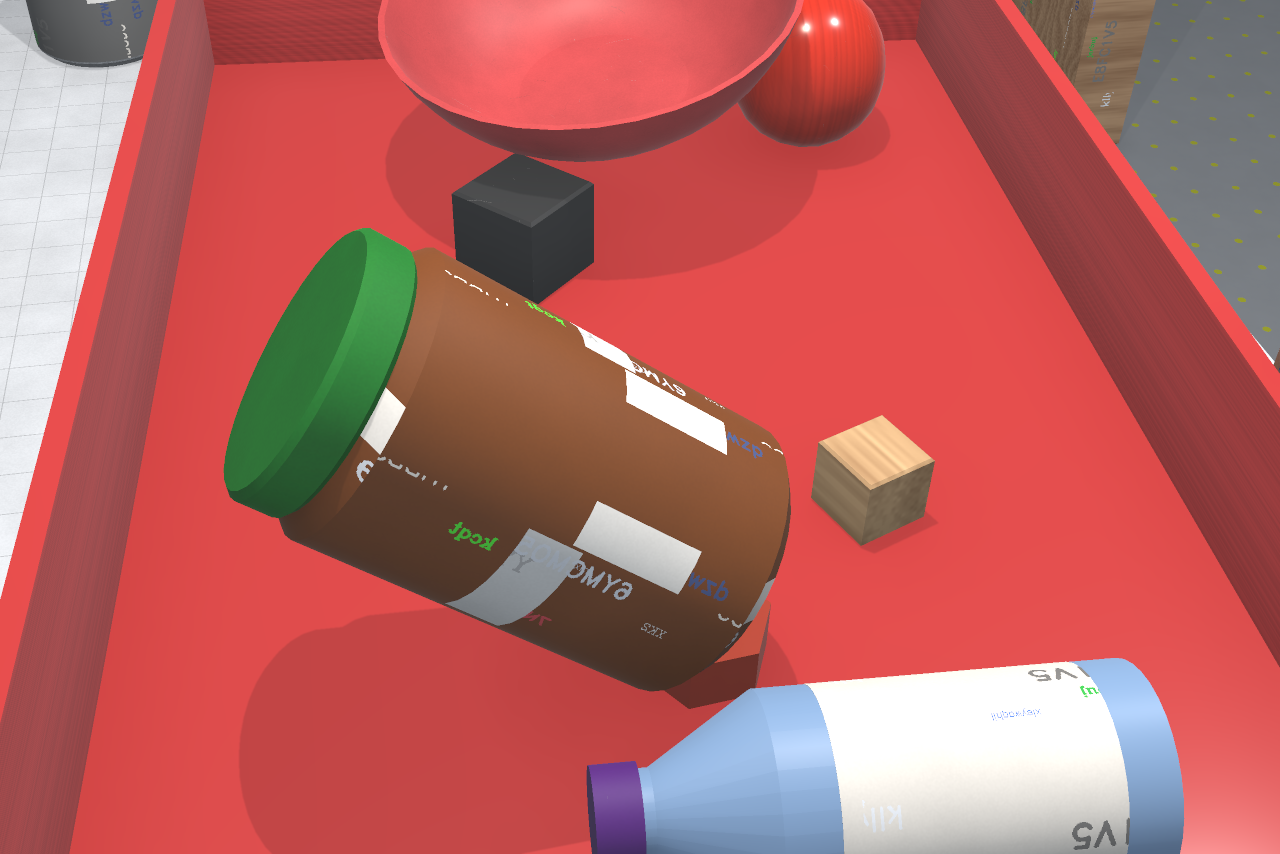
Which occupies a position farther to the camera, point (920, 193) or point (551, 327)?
point (920, 193)

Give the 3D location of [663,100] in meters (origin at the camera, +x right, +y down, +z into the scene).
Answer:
(0.011, -0.150, 0.693)

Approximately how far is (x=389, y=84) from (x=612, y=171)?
144 millimetres

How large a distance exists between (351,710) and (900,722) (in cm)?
17.9

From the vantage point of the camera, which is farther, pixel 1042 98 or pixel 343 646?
pixel 1042 98

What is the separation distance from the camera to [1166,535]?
1.796 feet

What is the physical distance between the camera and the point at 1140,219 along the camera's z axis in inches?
22.90

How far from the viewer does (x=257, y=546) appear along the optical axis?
0.532 metres

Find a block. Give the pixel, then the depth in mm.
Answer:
(871,479), 523 mm

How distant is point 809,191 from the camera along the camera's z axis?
72.1cm

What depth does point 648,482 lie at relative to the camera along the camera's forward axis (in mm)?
403

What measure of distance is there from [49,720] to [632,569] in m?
0.171

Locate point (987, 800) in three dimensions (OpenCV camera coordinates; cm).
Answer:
(9.0, 9.7, 39.1)

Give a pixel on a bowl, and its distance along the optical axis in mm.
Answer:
(582, 67), 715 mm

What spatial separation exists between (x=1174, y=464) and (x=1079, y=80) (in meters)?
1.447

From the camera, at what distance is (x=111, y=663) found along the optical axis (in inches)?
19.30

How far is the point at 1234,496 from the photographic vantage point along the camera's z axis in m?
0.523

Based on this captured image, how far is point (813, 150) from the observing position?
2.463 feet

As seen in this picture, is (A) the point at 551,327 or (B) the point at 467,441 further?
(A) the point at 551,327
